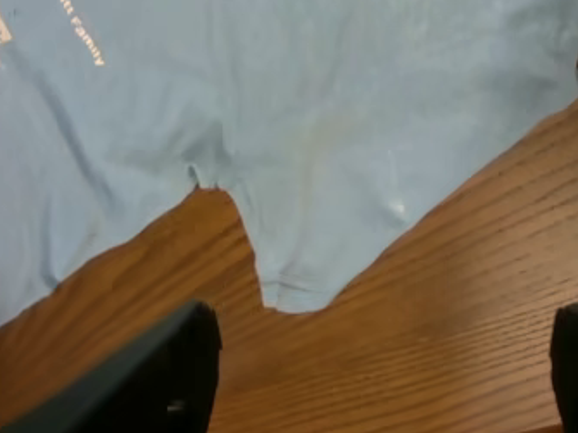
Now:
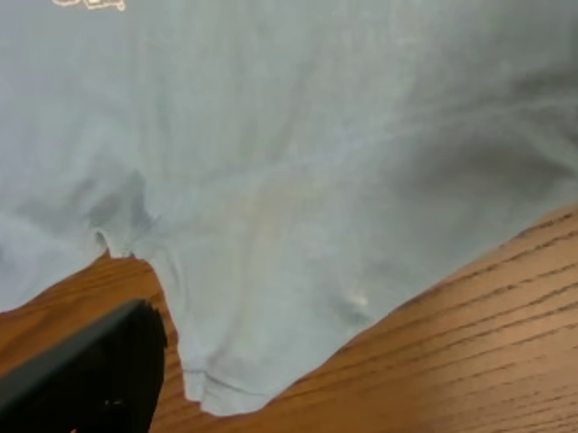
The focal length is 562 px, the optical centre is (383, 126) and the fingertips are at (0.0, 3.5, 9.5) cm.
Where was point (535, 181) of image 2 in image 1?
[528, 94]
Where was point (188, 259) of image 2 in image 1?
[260, 187]
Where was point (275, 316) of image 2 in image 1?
[331, 228]
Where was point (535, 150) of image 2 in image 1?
[526, 69]
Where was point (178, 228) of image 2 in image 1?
[252, 161]
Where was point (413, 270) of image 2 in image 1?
[437, 179]
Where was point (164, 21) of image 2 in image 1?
out of view
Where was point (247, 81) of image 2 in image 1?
[299, 37]
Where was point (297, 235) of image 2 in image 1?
[345, 158]
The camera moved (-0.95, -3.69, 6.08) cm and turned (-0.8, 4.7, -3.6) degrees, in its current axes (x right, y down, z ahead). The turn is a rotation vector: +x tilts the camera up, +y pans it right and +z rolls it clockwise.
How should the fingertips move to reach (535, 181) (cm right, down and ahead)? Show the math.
In image 1: (528, 94)
Lens distortion: small
With the camera's turn undone = (528, 94) rotated by (0.8, -4.7, 3.6) degrees = (482, 94)
Disparity in y = 94 - 181 = -87 px
Pixels from centre = 94 - 126 = -32 px
Depth = (focal length * move down - pixels from centre * move ahead) / disparity = (562 * (-3.69) - (-32) * 6.08) / (-87) = (-2073.78 - (-194.56)) / (-87) = -1879.22 / (-87) = 21.6 cm
Right of the camera = (x - centre x) * depth / focal length = (535 - 383) * 21.6 / 562 = 5.8 cm
Down from the camera = (y - centre y) * depth / focal length = (181 - 126) * 21.6 / 562 = 2.1 cm
From the fingertips = (right, down, depth) - fingertips = (5.8, 2.1, 21.6) - (0.0, 3.5, 9.5) = (5.8, -1.4, 12.1) cm
Between the fingers? no
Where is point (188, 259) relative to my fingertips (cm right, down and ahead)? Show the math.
In image 1: (260, 187)
Lens distortion: small
With the camera's turn undone = (260, 187) rotated by (0.8, -4.7, 3.6) degrees = (207, 171)
Disparity in y = 171 - 259 = -88 px
Pixels from centre = 171 - 126 = 45 px
Depth = (focal length * move down - pixels from centre * move ahead) / disparity = (562 * (-3.69) - 45 * 6.08) / (-88) = (-2073.78 - 273.6) / (-88) = -2347.38 / (-88) = 26.7 cm
Right of the camera = (x - centre x) * depth / focal length = (188 - 383) * 26.7 / 562 = -9.3 cm
Down from the camera = (y - centre y) * depth / focal length = (259 - 126) * 26.7 / 562 = 6.3 cm
From the fingertips = (right, down, depth) - fingertips = (-9.3, 6.3, 26.7) - (0.0, 3.5, 9.5) = (-9.3, 2.8, 17.2) cm
Between the fingers? no
